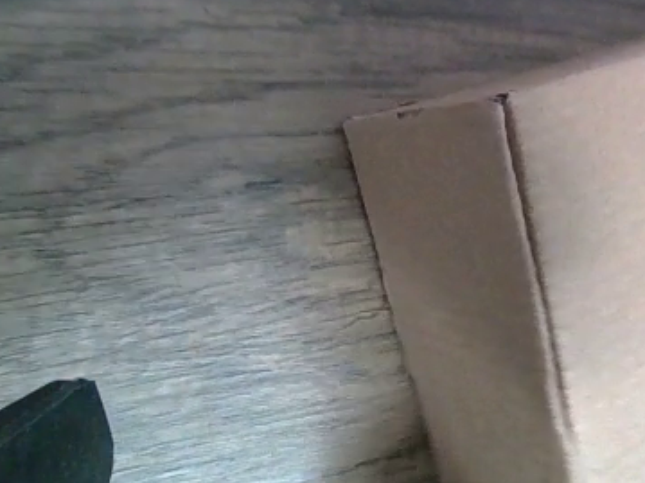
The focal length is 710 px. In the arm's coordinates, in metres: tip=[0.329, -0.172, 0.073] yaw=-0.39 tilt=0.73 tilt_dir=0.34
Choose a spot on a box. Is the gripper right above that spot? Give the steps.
Box: at (644, 227)
Going straight down, the gripper lands at: (265, 336)
Offset right in the picture ≈ 0.052 m
Offset up in the picture ≈ 0.024 m
Picture right, in the arm's axes = (cos(yaw), sin(yaw)) = (cos(-0.39), sin(-0.39)) = (0.925, -0.380)
Picture up, in the arm's axes = (-sin(yaw), cos(yaw)) = (0.380, 0.925)
Move = offset right × picture right + offset up × picture up = 0.052 × (0.925, -0.380) + 0.024 × (0.380, 0.925) = (0.057, 0.002) m
Target = tip + move = (0.329, -0.172) + (0.057, 0.002) = (0.386, -0.170) m
Length of the move = √(0.057² + 0.002²) = 0.057 m
Lined up (within 0.02 m)? 0.057 ≥ 0.02, so no
